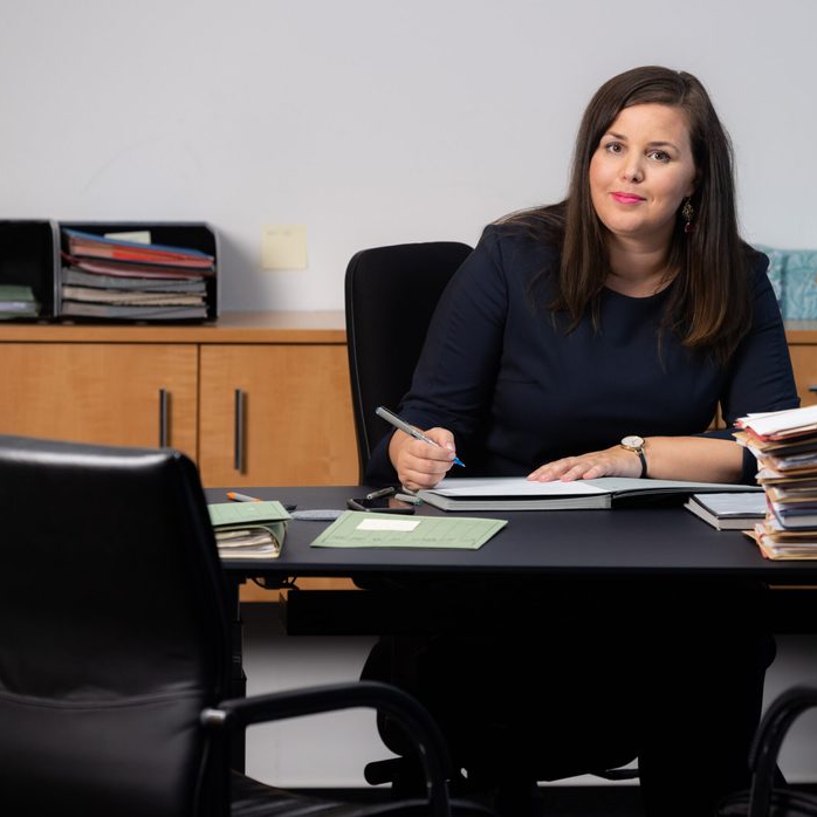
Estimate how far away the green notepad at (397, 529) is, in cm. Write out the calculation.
Endpoints: (324, 530), (499, 532)
Physical span ≈ 33.4 cm
Span in pixels = √((499 - 324)² + (532 - 530)²) = 175 px
Focal length ≈ 2750 px
Depth = focal length × physical span / span in pixels = 2750 × 33.4 / 175 = 524.9 cm
